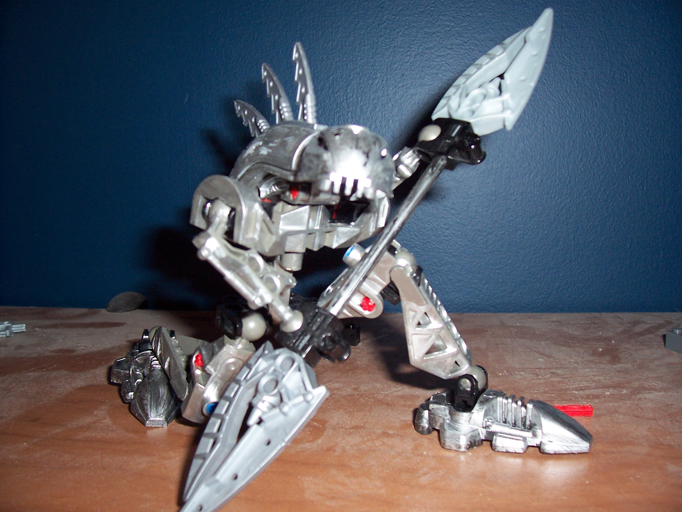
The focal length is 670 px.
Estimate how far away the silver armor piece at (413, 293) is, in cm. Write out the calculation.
Edges: (361, 284), (472, 365)
True span ≈ 5.2 cm
Span in the image = √((472 − 361)² + (365 − 284)²) = 137 px
Distance from the camera = focal length × true span / span in the image = 670 × 5.2 / 137 = 25.4 cm
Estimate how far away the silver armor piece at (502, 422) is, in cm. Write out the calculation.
Edges: (413, 424), (585, 428)
True span ≈ 6.6 cm
Span in the image = √((585 − 413)² + (428 − 424)²) = 172 px
Distance from the camera = focal length × true span / span in the image = 670 × 6.6 / 172 = 25.7 cm
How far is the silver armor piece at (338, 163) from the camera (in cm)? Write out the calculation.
Edges: (298, 164), (394, 164)
True span ≈ 3.4 cm
Span in the image = 394 − 298 = 96 px
Distance from the camera = focal length × true span / span in the image = 670 × 3.4 / 96 = 23.7 cm
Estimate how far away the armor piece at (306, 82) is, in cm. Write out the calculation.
Edges: (300, 42), (307, 122)
True span ≈ 3.0 cm
Span in the image = √((307 − 300)² + (122 − 42)²) = 80 px
Distance from the camera = focal length × true span / span in the image = 670 × 3.0 / 80 = 25.1 cm
